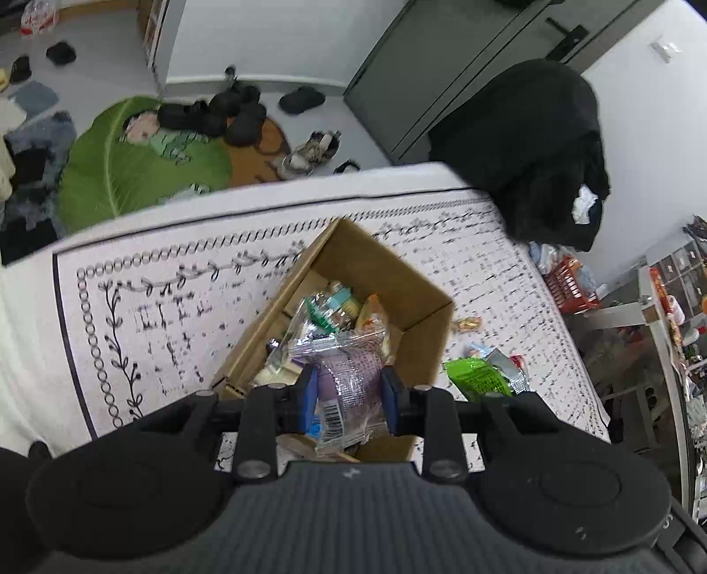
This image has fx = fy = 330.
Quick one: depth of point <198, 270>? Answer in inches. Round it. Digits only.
12
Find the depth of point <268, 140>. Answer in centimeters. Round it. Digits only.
107
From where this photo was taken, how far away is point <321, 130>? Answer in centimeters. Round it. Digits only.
127
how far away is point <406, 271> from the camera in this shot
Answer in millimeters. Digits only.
330
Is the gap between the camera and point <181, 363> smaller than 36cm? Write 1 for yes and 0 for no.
1
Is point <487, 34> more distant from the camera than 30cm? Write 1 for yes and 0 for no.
1
